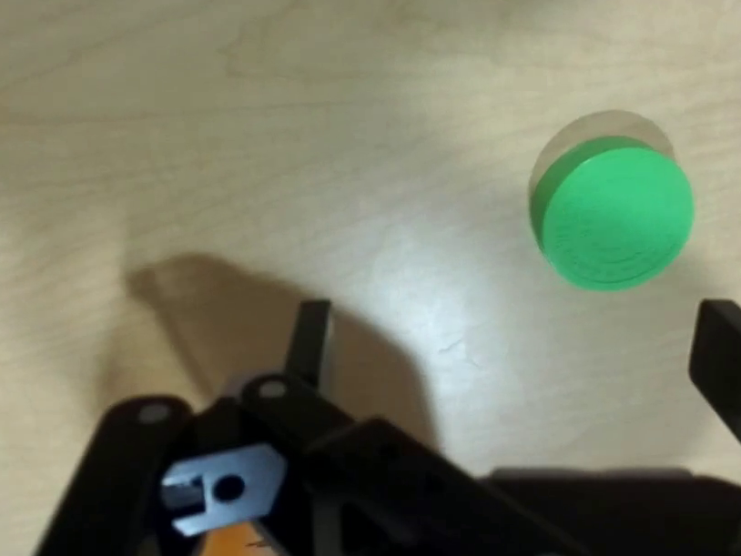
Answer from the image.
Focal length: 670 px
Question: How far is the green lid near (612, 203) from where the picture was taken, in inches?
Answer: Around 11.5 inches.

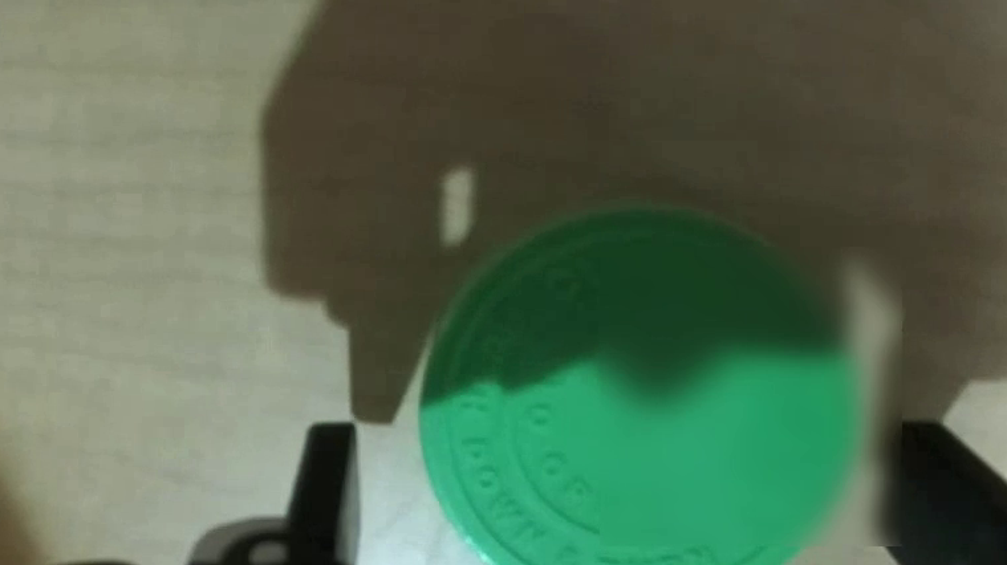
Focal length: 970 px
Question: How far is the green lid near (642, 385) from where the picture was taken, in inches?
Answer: Around 6.2 inches.

